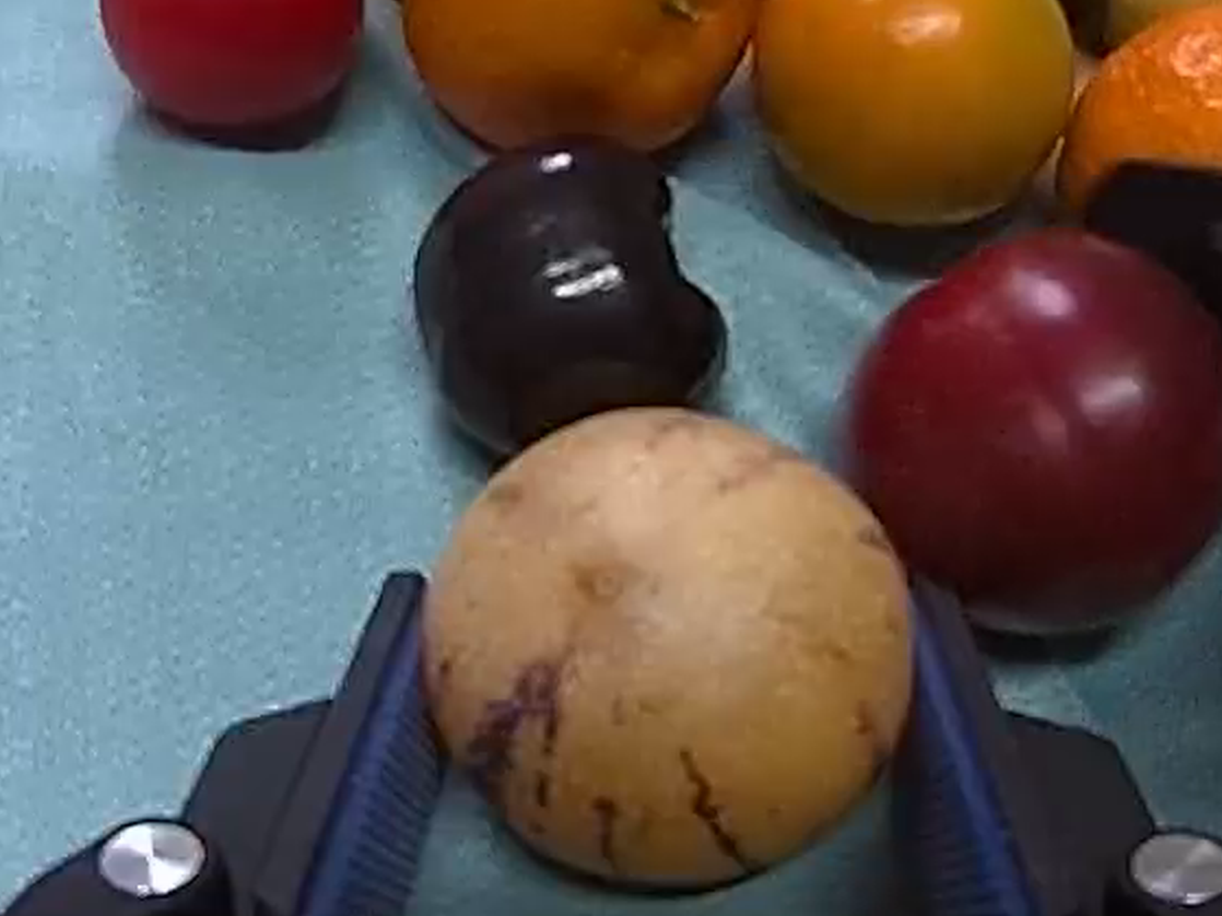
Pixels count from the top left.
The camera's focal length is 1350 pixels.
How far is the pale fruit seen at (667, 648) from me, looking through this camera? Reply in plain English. The camera depth at the pale fruit seen at (667, 648) is 9.7 cm.
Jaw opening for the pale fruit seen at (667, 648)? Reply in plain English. To fit around the pale fruit seen at (667, 648), the fingers should spread 4.0 cm.
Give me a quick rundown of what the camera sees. A gripper with blue ribbed pads is around a round, pale yellow fruit with purple streaks. A shiny, very dark fruit-like object and a dark red one sit just beyond it. More round red, orange and yellow items are along the top of the view, partly cut off.
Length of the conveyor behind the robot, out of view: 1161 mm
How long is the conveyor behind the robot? 1161 mm
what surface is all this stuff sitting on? A pale blue-green tabletop or mat
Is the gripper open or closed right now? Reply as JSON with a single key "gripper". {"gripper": "open"}
